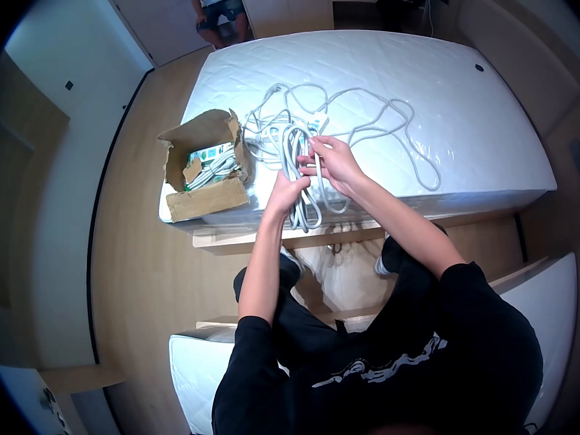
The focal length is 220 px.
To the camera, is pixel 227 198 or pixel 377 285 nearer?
pixel 227 198

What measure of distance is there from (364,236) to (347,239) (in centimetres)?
9.2

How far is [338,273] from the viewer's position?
104.8cm

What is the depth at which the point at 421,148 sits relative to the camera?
25.70 inches

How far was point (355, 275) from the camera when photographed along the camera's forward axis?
1.022 meters

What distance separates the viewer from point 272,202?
408 mm

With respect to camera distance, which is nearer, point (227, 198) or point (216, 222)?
point (227, 198)

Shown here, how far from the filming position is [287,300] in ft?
1.591

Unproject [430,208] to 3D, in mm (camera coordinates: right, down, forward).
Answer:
(451, -27, 616)

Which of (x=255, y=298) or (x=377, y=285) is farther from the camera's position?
(x=377, y=285)

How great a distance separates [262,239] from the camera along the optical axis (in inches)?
16.00

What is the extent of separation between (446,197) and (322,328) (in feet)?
1.843

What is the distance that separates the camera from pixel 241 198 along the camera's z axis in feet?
2.050

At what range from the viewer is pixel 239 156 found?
0.627 meters

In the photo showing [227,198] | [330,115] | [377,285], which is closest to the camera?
[227,198]

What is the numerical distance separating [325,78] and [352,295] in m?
0.986

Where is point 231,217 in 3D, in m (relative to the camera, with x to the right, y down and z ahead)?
(-0.197, 0.001, 0.737)

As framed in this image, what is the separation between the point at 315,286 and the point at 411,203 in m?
0.620

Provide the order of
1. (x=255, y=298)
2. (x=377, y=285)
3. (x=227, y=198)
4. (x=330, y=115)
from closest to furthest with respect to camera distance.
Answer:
1. (x=255, y=298)
2. (x=227, y=198)
3. (x=330, y=115)
4. (x=377, y=285)

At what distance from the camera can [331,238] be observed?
1085 mm

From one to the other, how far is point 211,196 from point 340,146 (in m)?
0.407

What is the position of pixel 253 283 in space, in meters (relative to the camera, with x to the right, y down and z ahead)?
(-0.067, 0.119, 0.392)

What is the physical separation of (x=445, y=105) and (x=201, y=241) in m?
1.217
